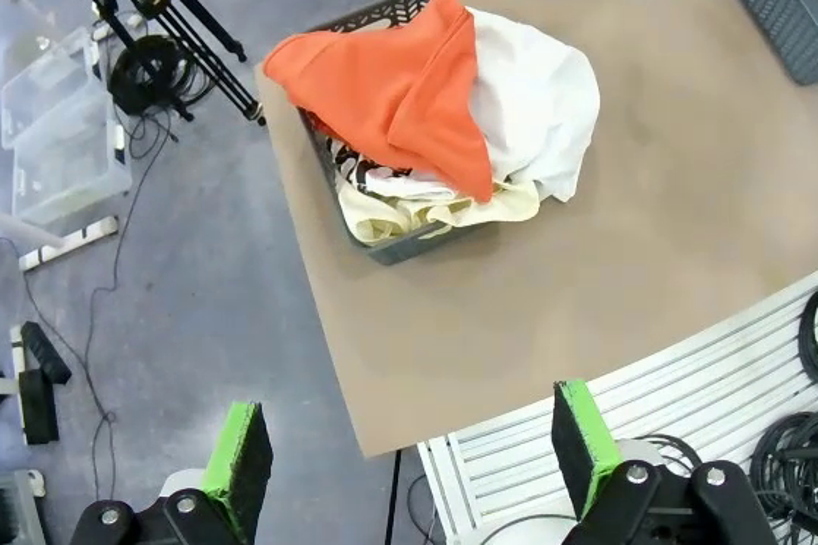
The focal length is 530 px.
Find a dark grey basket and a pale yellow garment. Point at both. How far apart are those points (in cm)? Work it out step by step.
Dark grey basket: pixel (796, 19), depth ≈ 57.5 cm
Pale yellow garment: pixel (378, 219), depth ≈ 53.8 cm
Difference in the image plane ≈ 69.9 cm
Depth difference = 57.5 - 53.8 = 3.7 cm
Straight-line distance = sqrt(difference in the image plane^2 + depth difference^2) = sqrt(69.9^2 + 3.7^2) = 70.0 cm
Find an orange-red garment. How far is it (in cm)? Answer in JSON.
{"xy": [391, 90], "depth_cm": 53.0}
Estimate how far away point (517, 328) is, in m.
0.633
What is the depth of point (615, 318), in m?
0.616
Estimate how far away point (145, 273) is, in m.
1.694
